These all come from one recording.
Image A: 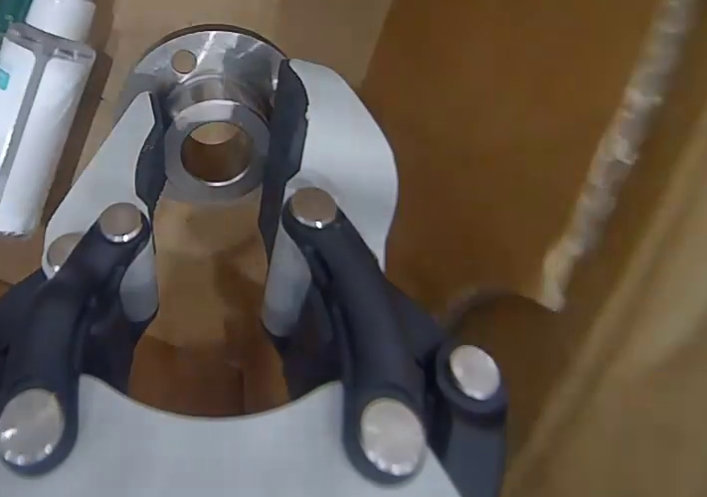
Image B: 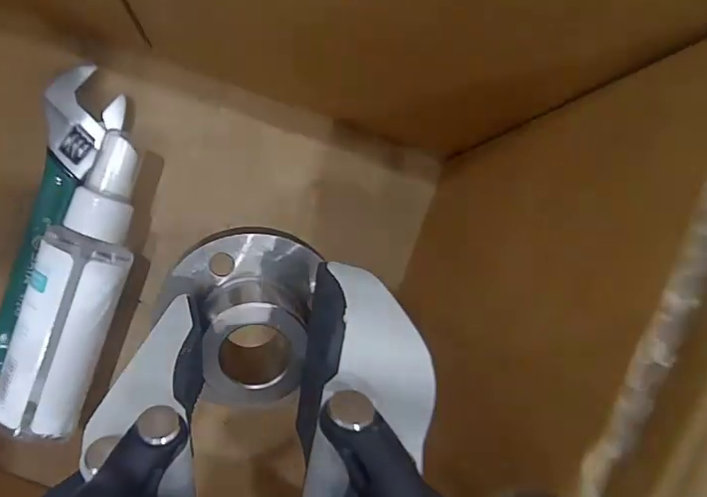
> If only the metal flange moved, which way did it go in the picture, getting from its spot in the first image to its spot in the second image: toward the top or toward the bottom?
Toward the bottom.
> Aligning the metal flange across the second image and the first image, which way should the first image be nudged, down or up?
Down.
